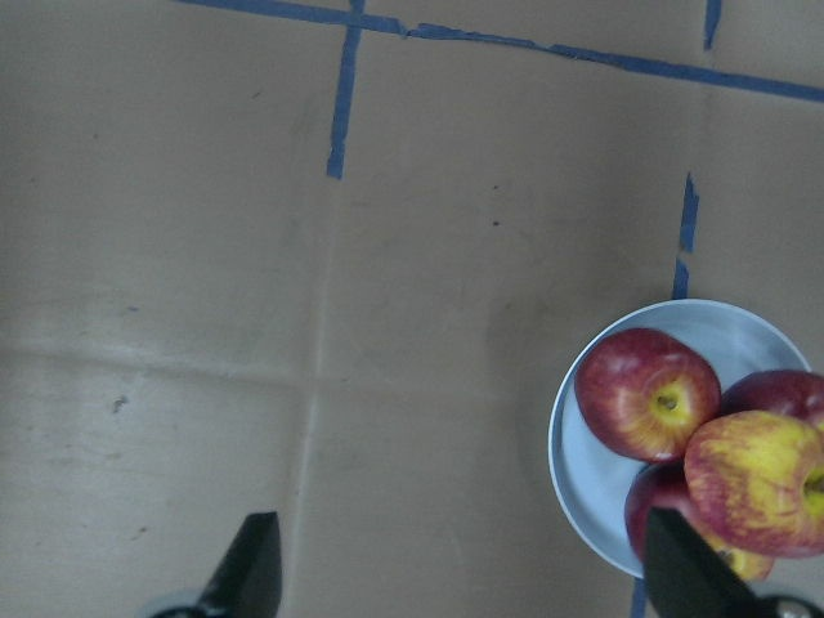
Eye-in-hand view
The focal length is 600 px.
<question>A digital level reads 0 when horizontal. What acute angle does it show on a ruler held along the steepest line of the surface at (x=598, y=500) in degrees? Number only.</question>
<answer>5</answer>
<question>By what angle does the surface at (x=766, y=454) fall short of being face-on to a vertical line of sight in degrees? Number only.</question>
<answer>27</answer>
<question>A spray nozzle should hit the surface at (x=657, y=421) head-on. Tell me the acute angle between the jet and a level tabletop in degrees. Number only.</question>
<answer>85</answer>
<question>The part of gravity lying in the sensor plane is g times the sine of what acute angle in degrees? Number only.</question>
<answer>2</answer>
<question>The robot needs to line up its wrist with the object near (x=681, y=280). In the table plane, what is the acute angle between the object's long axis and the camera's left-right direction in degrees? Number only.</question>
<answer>90</answer>
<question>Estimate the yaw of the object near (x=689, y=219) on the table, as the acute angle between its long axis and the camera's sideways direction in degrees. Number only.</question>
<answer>84</answer>
